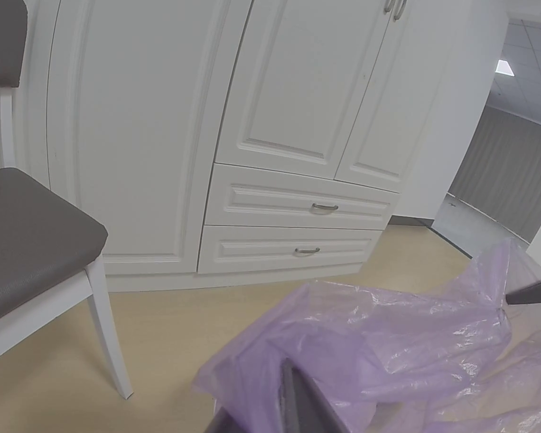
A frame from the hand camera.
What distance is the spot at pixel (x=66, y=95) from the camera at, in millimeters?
399mm

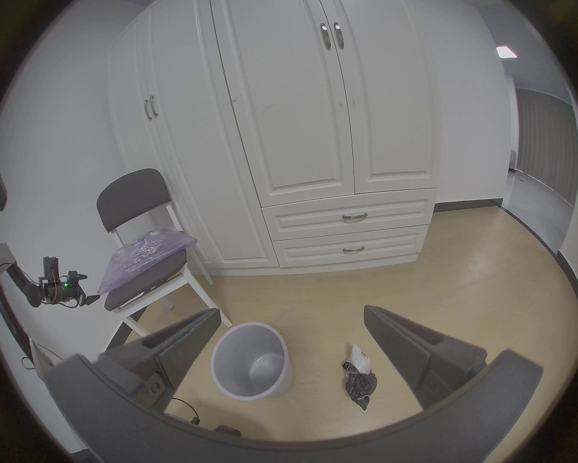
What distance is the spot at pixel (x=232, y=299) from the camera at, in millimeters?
826mm

